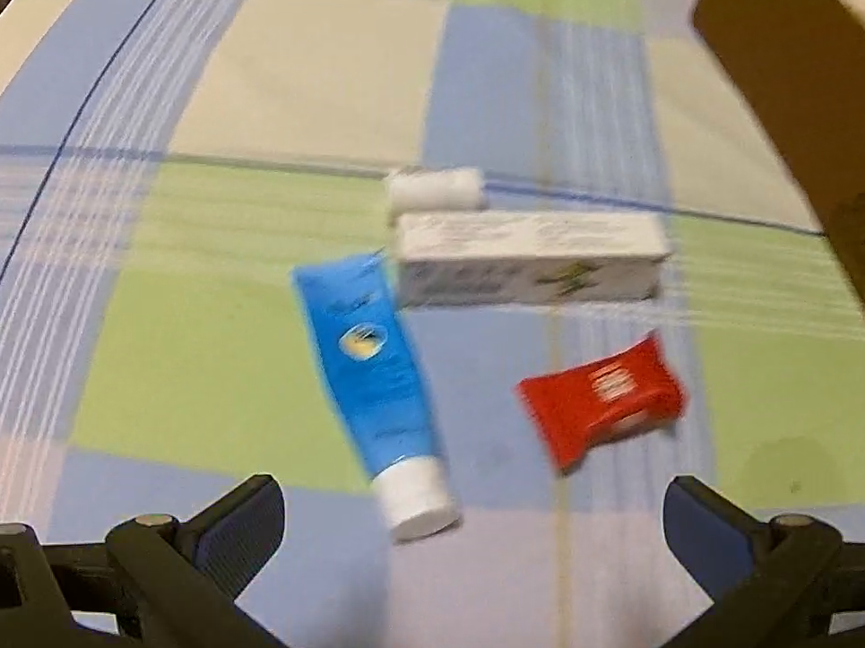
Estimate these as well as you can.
To make the blue hand-cream tube's bounding box enclose the red snack packet near [629, 391] as well, do you extend it on the right or left side?
[A] left
[B] right
[B] right
Moving a pointer rightward across the image, is the blue hand-cream tube reached after the red snack packet near [629, 391]?
[A] no
[B] yes
[A] no
